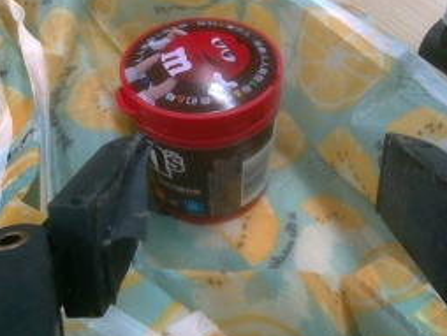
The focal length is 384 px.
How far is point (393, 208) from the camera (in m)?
0.094
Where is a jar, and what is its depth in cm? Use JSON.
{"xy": [204, 120], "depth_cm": 13.3}
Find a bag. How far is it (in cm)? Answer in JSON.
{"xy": [351, 187], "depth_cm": 18.4}
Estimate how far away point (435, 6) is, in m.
0.325
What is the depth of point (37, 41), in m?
0.161
